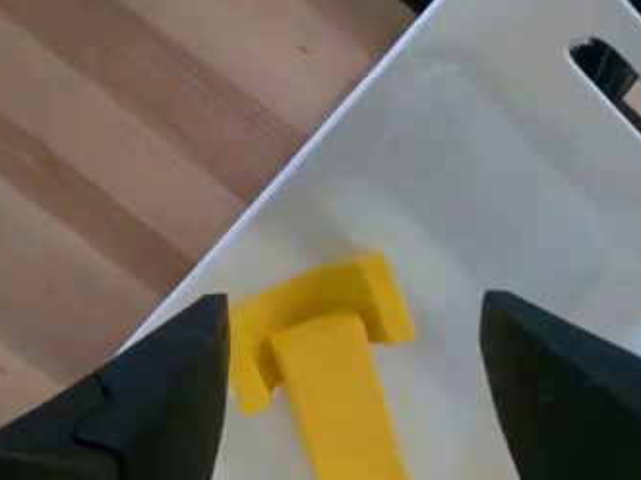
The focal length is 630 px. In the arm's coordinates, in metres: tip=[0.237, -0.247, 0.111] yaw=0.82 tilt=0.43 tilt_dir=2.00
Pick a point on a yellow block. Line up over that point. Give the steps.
Yellow block: at (322, 351)
Spot straight below the gripper: (273, 275)
Gap right in the picture ≈ 0.013 m
Gap up in the picture ≈ -0.023 m
Picture right, in the arm's axes = (cos(yaw), sin(yaw)) = (cos(0.82), sin(0.82)) = (0.682, 0.731)
Picture up, in the arm's axes = (-sin(yaw), cos(yaw)) = (-0.731, 0.682)
Move = gap right · picture right + gap up · picture up = 0.013 · (0.682, 0.731) + (-0.023) · (-0.731, 0.682) = (0.026, -0.006) m
Target = tip + move = (0.237, -0.247) + (0.026, -0.006) = (0.263, -0.253) m
Length of the move = √(0.026² + (-0.006)²) = 0.027 m
Already lined up (within 0.02 m)? 0.027 ≥ 0.02, so no
